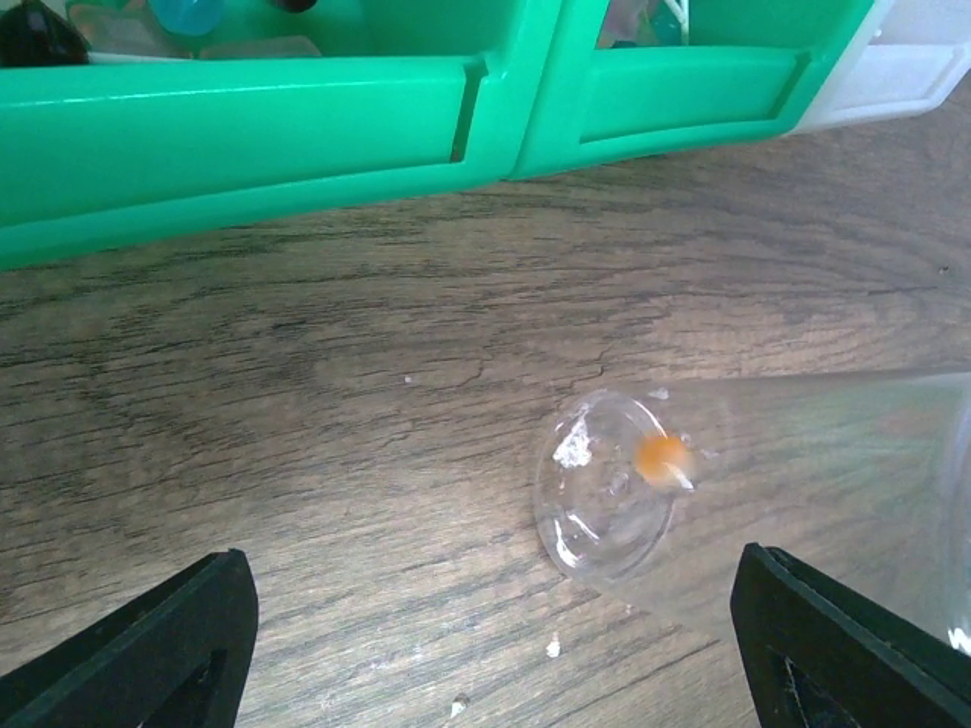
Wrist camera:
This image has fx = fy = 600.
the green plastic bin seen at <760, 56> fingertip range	6 in
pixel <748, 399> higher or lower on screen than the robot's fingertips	higher
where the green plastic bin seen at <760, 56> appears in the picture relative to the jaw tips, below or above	above
